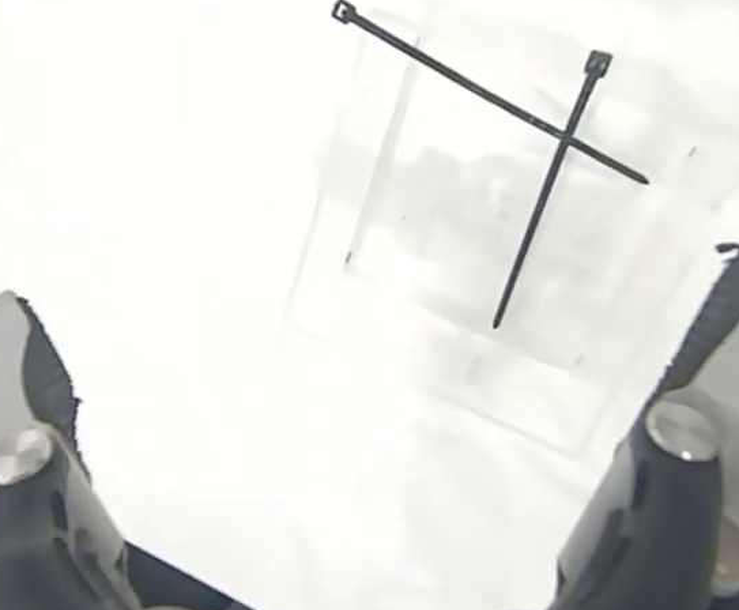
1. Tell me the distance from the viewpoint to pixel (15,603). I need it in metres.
0.063
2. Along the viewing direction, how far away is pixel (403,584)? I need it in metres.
0.262
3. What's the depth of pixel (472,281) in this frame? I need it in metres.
0.201
